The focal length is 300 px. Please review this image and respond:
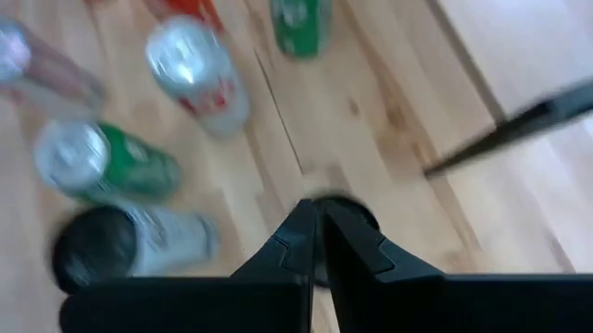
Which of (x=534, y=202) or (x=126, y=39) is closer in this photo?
(x=534, y=202)

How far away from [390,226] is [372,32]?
0.228 meters

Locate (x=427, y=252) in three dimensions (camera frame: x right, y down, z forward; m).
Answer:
(0.137, 0.091, 0.307)

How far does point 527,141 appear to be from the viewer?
0.324 m

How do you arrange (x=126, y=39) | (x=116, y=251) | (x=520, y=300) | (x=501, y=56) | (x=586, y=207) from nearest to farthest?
(x=520, y=300) < (x=116, y=251) < (x=586, y=207) < (x=501, y=56) < (x=126, y=39)

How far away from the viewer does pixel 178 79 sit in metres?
0.228

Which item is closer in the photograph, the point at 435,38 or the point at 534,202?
the point at 534,202

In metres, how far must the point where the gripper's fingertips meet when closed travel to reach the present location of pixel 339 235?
0.029

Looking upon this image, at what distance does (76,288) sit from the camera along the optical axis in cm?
16.8

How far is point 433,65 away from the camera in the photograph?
1.140 feet

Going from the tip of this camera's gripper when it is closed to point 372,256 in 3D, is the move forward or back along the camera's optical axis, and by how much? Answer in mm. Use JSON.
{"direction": "back", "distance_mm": 43}

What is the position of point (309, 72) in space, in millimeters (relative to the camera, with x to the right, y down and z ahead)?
(17, -108, 355)

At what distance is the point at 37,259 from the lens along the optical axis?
0.327m

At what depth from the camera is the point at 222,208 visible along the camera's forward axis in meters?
0.329

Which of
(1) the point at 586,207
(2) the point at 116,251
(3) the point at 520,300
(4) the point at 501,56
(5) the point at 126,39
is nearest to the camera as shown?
(3) the point at 520,300

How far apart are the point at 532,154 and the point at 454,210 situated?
107mm

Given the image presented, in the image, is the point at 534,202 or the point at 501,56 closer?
the point at 534,202

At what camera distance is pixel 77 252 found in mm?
172

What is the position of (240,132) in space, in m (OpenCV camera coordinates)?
(-0.062, -0.036, 0.345)

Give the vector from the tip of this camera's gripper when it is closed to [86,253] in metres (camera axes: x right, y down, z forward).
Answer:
(-0.130, 0.033, 0.062)

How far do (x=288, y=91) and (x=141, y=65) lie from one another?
0.186 metres

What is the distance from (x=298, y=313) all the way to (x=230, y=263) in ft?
0.980

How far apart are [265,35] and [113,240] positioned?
28.9 cm

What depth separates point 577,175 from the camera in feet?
1.032

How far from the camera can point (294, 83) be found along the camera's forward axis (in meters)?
0.353

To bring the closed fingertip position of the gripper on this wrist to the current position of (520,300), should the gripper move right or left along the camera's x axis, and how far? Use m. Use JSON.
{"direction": "right", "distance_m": 0.017}

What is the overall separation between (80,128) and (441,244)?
1.123 ft
